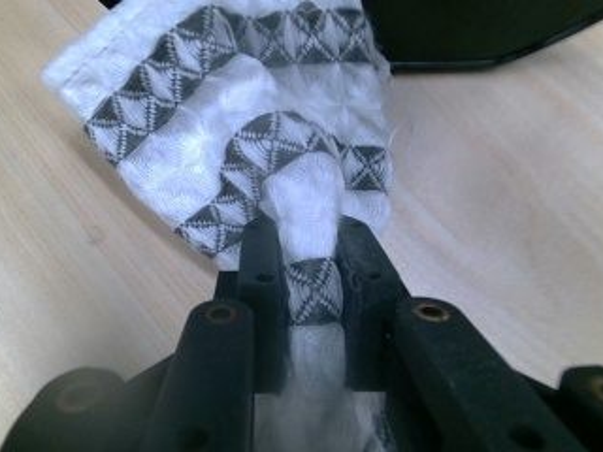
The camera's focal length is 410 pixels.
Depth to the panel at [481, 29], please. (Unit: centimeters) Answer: Roughly 13.2 cm.
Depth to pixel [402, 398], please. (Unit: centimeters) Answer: Roughly 6.8 cm.
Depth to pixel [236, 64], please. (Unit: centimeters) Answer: Roughly 9.0 cm.
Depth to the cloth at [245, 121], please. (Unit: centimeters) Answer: Roughly 8.7 cm.
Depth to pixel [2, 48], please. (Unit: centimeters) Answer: Roughly 13.4 cm.
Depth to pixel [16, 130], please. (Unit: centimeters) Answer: Roughly 12.8 cm.
